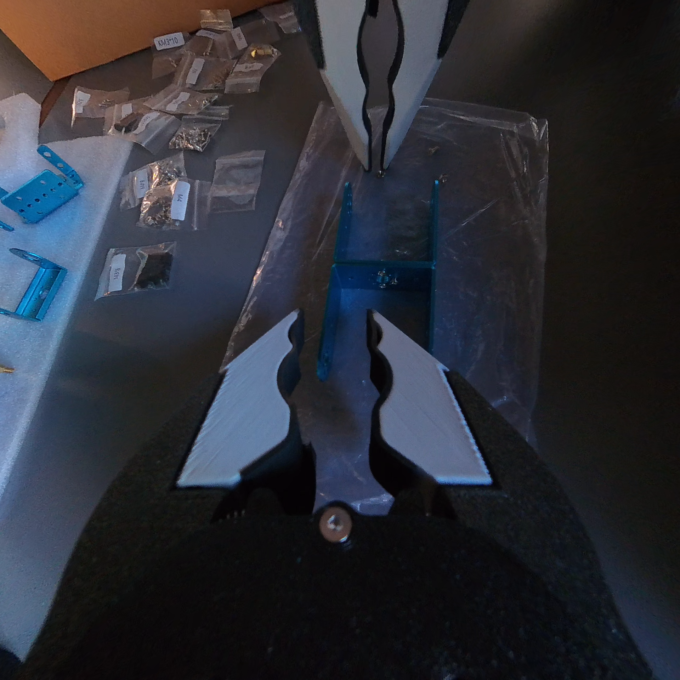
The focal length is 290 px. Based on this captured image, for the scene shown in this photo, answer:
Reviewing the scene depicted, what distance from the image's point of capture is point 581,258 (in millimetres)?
165

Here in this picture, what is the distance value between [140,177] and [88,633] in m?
0.302

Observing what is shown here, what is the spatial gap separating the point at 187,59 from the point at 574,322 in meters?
0.408

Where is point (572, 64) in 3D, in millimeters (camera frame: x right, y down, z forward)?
(173, -205, 213)

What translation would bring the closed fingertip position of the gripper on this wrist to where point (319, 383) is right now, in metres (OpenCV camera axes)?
(-0.012, 0.039, 0.012)

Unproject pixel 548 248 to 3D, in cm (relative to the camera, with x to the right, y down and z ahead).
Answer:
(12.4, -5.5, 17.0)

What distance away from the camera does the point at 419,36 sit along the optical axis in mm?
140

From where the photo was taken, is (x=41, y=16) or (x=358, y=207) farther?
(x=41, y=16)

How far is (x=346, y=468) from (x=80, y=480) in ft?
0.516

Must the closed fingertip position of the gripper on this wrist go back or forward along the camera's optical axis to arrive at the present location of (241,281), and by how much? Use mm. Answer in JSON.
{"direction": "forward", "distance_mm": 43}

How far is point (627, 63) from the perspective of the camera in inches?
8.07

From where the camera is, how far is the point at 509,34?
23.3 centimetres

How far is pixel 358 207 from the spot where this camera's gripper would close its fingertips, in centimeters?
9.3

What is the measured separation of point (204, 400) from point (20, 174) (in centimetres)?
33.3

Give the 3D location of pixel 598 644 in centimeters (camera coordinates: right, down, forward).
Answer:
(3.8, 4.4, 4.1)

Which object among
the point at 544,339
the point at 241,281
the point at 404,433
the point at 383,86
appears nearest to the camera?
the point at 404,433

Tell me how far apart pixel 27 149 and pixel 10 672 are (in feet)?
1.233

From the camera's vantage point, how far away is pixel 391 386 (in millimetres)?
88

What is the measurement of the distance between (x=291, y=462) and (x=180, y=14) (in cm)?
44.6

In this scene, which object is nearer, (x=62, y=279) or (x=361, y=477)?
(x=361, y=477)

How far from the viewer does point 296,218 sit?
20.6 centimetres

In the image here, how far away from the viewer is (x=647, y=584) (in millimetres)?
117

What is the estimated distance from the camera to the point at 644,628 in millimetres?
113

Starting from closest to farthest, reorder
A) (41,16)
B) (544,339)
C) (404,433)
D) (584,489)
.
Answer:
1. (404,433)
2. (584,489)
3. (544,339)
4. (41,16)

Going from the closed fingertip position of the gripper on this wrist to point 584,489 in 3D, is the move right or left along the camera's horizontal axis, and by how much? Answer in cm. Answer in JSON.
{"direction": "right", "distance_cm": 11.2}

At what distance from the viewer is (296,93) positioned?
24.9cm
